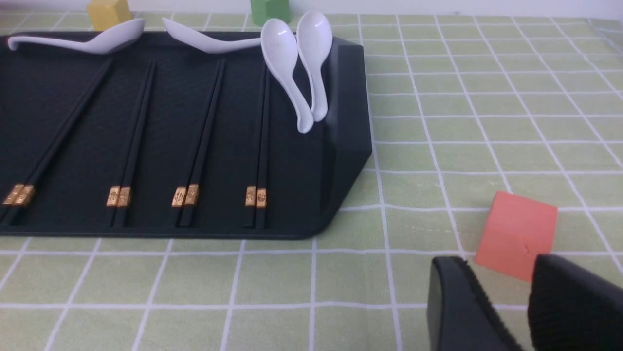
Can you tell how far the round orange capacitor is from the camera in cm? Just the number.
not in this picture
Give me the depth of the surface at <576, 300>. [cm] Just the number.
9.7
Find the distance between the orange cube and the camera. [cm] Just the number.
30.9
